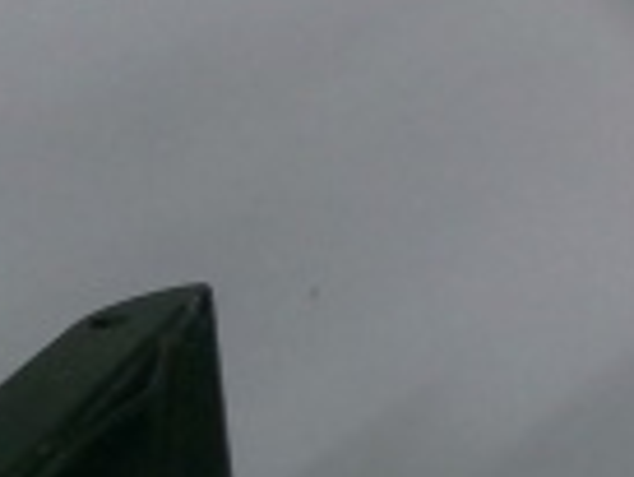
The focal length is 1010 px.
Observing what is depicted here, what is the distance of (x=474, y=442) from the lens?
0.13 meters

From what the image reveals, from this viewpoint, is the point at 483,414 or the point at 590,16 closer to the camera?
the point at 483,414

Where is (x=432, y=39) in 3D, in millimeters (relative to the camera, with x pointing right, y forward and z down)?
(19, 162, -32)

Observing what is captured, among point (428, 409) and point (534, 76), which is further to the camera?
point (534, 76)

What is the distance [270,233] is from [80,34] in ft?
0.15

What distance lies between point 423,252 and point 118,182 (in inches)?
1.76

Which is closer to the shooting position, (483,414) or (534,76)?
(483,414)

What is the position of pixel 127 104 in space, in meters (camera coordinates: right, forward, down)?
(-0.027, 0.160, -0.020)

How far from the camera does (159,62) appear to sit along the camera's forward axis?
0.16 m

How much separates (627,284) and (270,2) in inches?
2.90

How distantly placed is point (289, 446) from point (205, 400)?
1.67 inches

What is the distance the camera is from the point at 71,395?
7.6 cm

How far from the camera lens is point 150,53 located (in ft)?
0.54

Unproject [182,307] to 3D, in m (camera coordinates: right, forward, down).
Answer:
(-0.011, 0.088, 0.006)

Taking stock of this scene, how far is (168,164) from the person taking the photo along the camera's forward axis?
0.505 feet

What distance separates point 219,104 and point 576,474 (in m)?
0.08

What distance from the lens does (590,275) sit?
0.453ft

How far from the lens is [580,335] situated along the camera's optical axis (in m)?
0.13

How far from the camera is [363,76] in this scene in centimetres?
15.9

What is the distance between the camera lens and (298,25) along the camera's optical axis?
165 mm

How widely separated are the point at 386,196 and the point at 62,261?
0.147 feet
